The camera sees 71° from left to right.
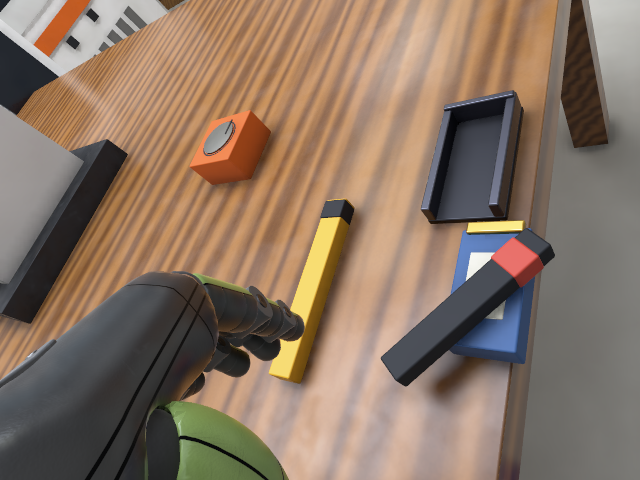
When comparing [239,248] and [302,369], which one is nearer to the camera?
[302,369]

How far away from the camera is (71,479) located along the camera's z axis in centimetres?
6.8

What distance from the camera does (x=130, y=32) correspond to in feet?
12.976

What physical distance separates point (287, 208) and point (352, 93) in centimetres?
20.9

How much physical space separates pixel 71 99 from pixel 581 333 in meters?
1.912

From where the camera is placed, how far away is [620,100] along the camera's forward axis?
4.511ft

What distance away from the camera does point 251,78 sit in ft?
3.000

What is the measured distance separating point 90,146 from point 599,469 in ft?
4.529

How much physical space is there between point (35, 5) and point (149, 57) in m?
2.781

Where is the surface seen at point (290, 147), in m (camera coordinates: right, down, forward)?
(-0.046, -0.146, 0.706)

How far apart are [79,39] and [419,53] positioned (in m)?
3.892

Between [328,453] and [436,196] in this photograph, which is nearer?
[328,453]

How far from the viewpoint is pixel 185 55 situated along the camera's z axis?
1.228 meters

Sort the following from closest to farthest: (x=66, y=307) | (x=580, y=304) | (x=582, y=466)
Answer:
(x=66, y=307) → (x=582, y=466) → (x=580, y=304)

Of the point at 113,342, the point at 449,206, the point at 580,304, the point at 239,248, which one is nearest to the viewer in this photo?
the point at 113,342

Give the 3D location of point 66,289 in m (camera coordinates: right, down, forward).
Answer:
(-0.516, 0.101, 0.912)

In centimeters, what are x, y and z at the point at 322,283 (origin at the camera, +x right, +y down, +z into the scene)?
(0.3, 4.9, 50.1)

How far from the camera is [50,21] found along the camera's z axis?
346.3 centimetres

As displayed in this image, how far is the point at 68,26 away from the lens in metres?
3.546

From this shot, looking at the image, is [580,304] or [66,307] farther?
[580,304]

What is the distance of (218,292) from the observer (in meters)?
0.150

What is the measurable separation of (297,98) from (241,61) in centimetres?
29.7

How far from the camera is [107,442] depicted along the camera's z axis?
75mm
